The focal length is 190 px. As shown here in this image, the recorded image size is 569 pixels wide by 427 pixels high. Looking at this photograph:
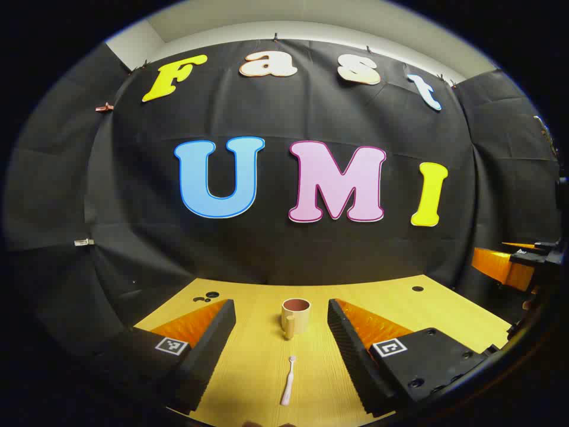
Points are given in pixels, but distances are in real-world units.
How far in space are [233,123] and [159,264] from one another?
0.698 metres

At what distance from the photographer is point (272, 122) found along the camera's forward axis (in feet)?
1.969

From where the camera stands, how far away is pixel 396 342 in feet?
0.206

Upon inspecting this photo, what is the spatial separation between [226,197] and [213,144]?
0.731 ft

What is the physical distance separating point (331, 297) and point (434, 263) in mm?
583

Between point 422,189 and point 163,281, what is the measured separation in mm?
1166

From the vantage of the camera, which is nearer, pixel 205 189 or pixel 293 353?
pixel 293 353

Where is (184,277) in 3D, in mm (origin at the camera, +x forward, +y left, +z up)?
(705, 438, -317)

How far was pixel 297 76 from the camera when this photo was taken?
57.7 centimetres

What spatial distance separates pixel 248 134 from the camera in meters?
0.602

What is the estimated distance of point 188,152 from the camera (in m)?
0.592

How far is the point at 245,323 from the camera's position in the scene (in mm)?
470

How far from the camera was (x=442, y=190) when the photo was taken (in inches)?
24.37

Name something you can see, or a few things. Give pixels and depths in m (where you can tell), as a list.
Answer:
- counter (255,367)
- pale toothbrush (290,381)
- tan cup (296,317): 0.414 m

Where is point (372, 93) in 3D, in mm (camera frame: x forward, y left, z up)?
(563, -355, 552)

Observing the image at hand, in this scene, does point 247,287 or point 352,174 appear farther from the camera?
point 247,287

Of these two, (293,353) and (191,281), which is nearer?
(293,353)

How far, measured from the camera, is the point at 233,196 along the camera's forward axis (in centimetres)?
62.7
